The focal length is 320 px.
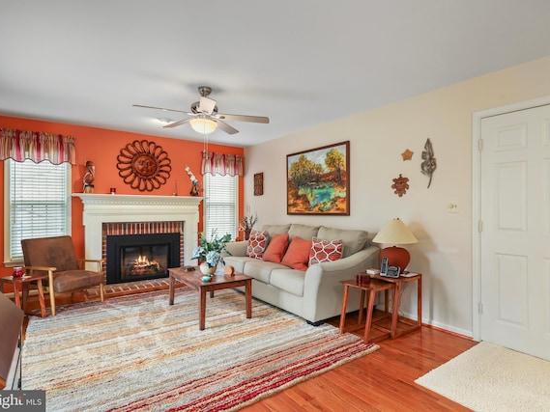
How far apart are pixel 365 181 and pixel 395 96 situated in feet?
3.57

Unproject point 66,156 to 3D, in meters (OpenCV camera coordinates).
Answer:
(-2.99, -0.71, 4.78)

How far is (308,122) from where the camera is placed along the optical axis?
4620 mm

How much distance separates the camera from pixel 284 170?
18.0 ft

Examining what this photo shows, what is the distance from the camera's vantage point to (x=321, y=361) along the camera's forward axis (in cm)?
257

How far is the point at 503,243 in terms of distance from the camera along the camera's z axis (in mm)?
2816

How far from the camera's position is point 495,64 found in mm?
2692

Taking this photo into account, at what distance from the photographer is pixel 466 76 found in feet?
9.72

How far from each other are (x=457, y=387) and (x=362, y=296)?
1268 millimetres

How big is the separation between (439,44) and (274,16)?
4.19 ft

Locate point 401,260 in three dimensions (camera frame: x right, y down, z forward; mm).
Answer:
(1275, 554, 3202)

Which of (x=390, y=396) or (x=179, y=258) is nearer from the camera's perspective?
(x=390, y=396)

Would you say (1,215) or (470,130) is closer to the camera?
(470,130)

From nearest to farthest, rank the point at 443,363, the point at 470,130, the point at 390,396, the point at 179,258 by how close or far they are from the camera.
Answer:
the point at 390,396 < the point at 443,363 < the point at 470,130 < the point at 179,258

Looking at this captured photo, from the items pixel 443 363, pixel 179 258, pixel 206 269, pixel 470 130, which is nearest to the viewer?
pixel 443 363

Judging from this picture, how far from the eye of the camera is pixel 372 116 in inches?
157

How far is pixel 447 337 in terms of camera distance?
3065mm

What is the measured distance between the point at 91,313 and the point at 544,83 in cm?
501

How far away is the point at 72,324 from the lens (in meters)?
3.43

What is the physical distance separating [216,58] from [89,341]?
9.04 ft

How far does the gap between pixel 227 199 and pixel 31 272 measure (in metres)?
3.28

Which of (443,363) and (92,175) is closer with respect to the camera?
(443,363)

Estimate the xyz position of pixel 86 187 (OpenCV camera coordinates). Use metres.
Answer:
(-2.79, -0.27, 4.92)
